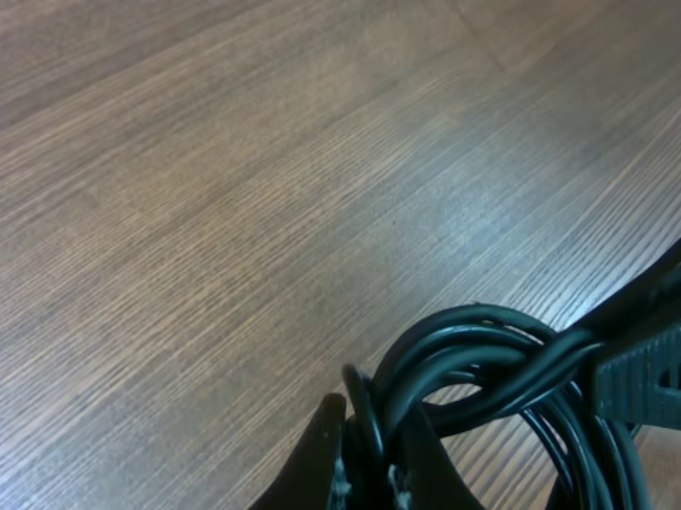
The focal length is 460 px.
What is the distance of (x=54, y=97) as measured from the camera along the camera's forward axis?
0.919 ft

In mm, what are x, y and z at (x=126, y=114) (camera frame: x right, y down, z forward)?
(-129, -86, 287)

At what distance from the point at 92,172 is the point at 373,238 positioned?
0.171 meters

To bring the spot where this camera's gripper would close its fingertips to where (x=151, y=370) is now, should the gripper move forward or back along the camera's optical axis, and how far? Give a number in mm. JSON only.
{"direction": "forward", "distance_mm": 160}

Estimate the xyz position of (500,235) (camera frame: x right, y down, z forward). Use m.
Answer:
(0.116, -0.014, 0.327)

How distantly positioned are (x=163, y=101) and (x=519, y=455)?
1.051 ft

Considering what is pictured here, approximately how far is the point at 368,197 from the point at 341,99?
7.4 cm

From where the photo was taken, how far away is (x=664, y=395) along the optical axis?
3.84 inches

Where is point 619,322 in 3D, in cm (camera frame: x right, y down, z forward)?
(6.8, 1.7, 10.7)

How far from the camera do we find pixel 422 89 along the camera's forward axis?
34.3cm

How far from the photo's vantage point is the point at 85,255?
0.860ft

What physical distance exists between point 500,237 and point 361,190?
0.108 meters

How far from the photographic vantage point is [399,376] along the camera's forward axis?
0.307ft

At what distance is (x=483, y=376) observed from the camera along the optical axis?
102mm

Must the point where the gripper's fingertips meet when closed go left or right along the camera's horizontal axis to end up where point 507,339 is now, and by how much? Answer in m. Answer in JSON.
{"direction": "right", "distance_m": 0.031}

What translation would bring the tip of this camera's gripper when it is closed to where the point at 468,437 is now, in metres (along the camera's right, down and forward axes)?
(0.075, 0.081, 0.189)

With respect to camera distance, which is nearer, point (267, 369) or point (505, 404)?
point (505, 404)

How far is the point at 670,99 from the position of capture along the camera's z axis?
16.10 inches

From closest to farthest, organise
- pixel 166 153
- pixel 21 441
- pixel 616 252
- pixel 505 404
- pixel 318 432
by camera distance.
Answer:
pixel 318 432 → pixel 505 404 → pixel 21 441 → pixel 166 153 → pixel 616 252

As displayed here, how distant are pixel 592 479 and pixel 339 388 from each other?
183mm

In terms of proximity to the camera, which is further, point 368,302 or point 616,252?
point 616,252

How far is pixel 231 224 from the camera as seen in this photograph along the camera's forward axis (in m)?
0.285

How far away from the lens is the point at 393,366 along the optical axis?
0.318 feet

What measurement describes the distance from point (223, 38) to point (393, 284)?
201 mm

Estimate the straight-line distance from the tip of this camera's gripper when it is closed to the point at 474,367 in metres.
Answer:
0.026

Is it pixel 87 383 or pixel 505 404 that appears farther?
pixel 87 383

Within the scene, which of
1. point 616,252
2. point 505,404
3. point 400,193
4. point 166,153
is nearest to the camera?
point 505,404
